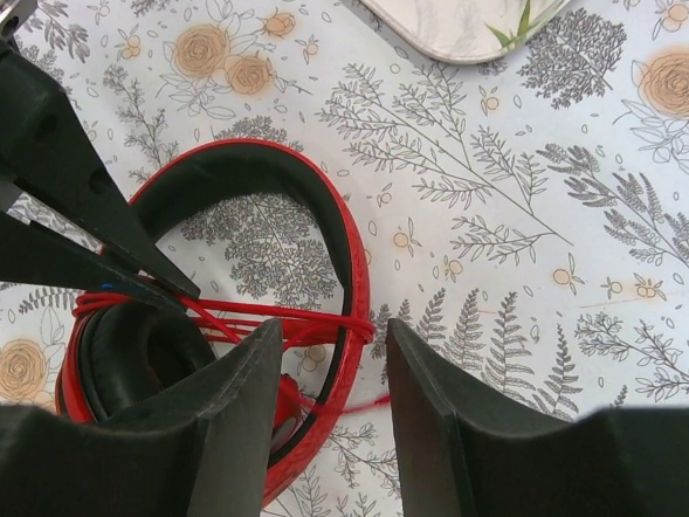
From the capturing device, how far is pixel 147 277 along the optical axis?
0.19 m

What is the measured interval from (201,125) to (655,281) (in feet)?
0.91

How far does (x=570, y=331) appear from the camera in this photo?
24.2 cm

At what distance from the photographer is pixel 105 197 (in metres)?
0.15

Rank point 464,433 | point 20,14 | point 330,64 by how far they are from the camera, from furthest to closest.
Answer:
point 330,64
point 20,14
point 464,433

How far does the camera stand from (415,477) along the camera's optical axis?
92 millimetres

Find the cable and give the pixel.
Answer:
(302,323)

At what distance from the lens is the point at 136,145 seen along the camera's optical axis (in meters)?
0.30

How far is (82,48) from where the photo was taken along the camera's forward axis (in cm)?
32.2

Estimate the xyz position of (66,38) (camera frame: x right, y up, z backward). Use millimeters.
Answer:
(-199, 157, -326)

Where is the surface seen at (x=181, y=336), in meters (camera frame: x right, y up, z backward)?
(-0.082, -0.039, -0.228)

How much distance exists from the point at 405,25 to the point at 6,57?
0.23 metres

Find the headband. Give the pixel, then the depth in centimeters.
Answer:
[349, 255], 21.3 centimeters

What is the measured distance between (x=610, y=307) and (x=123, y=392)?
239 mm

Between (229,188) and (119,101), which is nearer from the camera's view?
(229,188)

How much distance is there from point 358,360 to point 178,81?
0.22 meters

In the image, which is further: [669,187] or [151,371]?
[669,187]

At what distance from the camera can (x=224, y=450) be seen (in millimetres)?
74

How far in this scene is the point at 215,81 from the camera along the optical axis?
301 mm
